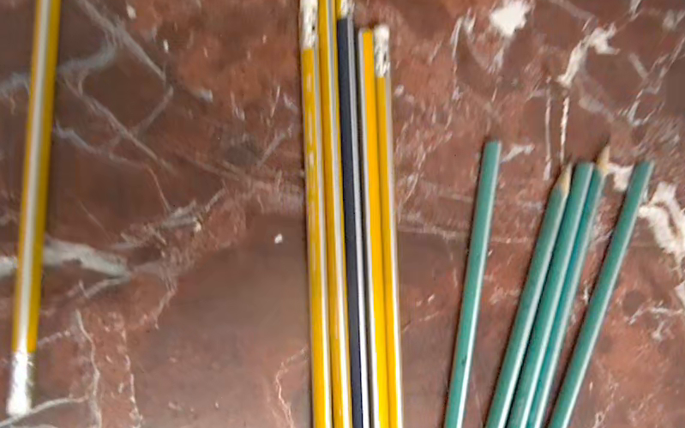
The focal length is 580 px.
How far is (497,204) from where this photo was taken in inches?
10.12

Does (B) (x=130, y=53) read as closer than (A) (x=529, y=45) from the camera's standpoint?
Yes

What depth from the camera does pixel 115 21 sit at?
0.654 ft

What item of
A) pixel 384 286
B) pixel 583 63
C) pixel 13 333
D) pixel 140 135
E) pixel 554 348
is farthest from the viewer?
pixel 583 63

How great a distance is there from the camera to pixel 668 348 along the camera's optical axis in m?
0.291

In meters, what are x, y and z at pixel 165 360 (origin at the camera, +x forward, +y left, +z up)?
(0.198, 0.063, -0.049)

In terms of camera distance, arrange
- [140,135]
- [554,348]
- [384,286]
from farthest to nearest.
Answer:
[554,348]
[384,286]
[140,135]

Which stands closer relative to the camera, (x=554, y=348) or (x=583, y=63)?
(x=554, y=348)

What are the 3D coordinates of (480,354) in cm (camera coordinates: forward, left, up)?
(24.9, -5.8, -5.7)

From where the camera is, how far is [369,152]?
0.227m

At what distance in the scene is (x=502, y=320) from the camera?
0.254m

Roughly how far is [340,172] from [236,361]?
7.8 cm

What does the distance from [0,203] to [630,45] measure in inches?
11.19

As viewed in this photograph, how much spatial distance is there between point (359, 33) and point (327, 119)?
1.40 inches

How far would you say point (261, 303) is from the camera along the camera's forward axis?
0.213 metres

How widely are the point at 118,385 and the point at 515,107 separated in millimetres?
196

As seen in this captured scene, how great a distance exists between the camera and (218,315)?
20.6 cm

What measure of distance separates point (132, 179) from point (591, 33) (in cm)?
22.0

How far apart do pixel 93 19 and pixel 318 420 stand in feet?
0.515

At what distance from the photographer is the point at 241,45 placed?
21.6 centimetres

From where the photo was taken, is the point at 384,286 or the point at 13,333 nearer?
the point at 13,333

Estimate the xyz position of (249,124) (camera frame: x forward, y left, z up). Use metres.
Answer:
(0.216, 0.035, 0.031)

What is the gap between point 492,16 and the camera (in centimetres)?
26.2
